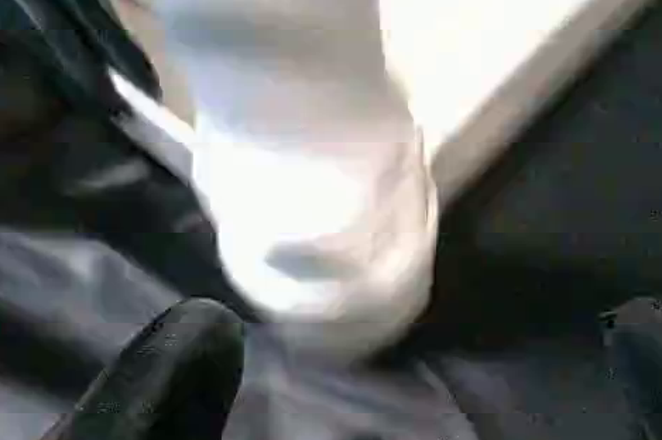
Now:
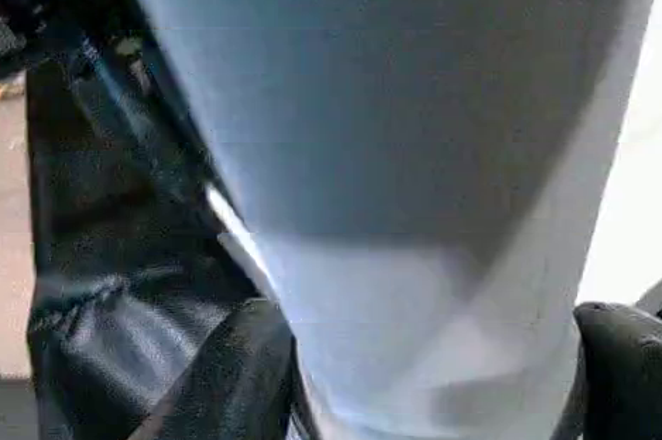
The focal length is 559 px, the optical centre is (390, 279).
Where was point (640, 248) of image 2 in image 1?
[447, 120]
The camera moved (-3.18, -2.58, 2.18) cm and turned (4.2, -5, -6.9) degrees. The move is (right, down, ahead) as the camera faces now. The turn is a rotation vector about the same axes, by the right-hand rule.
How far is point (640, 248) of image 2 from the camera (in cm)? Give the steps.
In image 1: (447, 120)
Lens distortion: small
Without the rotation = (447, 120) rotated by (-4.2, 5, 6.9) degrees = (512, 172)
Parallax in x = 512 - 640 = -128 px
Pixels from centre = 512 - 390 = 122 px
Depth = (focal length * move right - pixels from centre * move ahead) / parallax = (559 * (-3.18) - 122 * 2.18) / (-128) = (-1777.62 - 265.96) / (-128) = -2043.58 / (-128) = 16.0 cm
